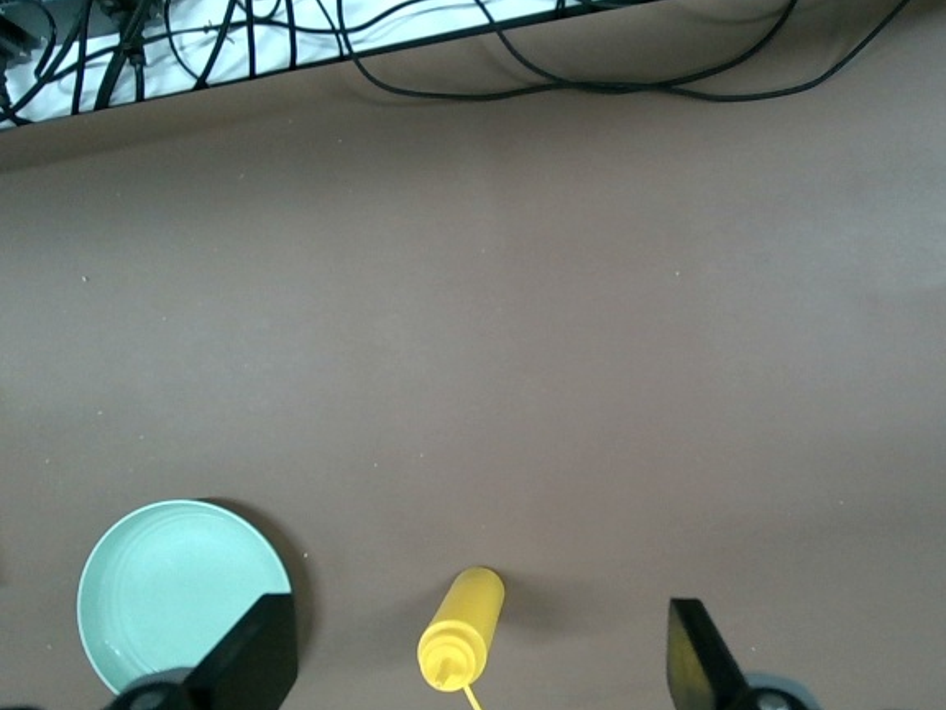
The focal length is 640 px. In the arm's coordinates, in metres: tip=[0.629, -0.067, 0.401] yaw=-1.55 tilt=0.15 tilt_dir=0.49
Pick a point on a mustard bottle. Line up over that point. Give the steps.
Mustard bottle: pixel (463, 627)
Going straight down, the gripper lands at: (545, 457)
Gap right in the picture ~ -0.053 m
Gap up in the picture ~ -0.104 m
Picture right, in the arm's axes = (cos(yaw), sin(yaw)) = (cos(-1.55), sin(-1.55)) = (0.021, -1.000)
Picture up, in the arm's axes = (-sin(yaw), cos(yaw)) = (1.000, 0.021)
Move = gap right * picture right + gap up * picture up = -0.053 * (0.021, -1.000) + (-0.104) * (1.000, 0.021) = (-0.105, 0.051) m
Target = tip + move = (0.629, -0.067) + (-0.105, 0.051) = (0.524, -0.016) m
Distance to move = sqrt((-0.105)**2 + 0.051**2) = 0.117 m
Lined up to begin with (within 0.02 m)? 0.117 >= 0.02, so no
